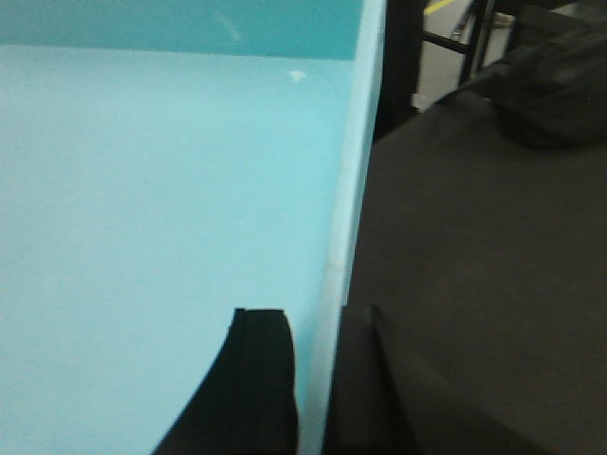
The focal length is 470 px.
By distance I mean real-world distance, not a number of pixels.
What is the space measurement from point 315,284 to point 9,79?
0.18 metres

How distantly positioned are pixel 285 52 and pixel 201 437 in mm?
189

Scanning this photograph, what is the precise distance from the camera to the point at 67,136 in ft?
0.73

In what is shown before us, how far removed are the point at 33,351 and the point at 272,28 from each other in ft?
0.57

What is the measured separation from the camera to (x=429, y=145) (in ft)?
2.45

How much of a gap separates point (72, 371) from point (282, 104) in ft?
0.48

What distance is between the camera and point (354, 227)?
5.32 inches

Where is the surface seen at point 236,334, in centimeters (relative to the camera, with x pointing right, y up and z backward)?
(-1.4, -2.4, -9.5)

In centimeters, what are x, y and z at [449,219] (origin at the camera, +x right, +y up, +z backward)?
(19.0, -0.7, -62.0)

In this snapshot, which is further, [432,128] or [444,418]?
[432,128]

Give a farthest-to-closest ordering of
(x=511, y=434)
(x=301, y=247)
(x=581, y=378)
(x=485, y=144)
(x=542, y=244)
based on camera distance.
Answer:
(x=485, y=144)
(x=542, y=244)
(x=581, y=378)
(x=301, y=247)
(x=511, y=434)

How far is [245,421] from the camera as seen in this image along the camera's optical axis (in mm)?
73

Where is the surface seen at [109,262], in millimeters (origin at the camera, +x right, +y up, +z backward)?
(-86, -21, -207)

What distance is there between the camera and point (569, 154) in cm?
70.1

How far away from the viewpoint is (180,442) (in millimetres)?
68

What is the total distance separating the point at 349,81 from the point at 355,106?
8.8cm

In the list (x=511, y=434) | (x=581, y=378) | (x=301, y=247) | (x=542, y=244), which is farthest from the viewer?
(x=542, y=244)

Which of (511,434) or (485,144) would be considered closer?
(511,434)

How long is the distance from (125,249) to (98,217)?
0.068 ft

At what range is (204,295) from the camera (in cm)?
20.0

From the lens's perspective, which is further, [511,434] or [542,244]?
[542,244]

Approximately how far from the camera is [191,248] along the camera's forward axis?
0.21 m

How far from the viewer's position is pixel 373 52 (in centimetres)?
14.1
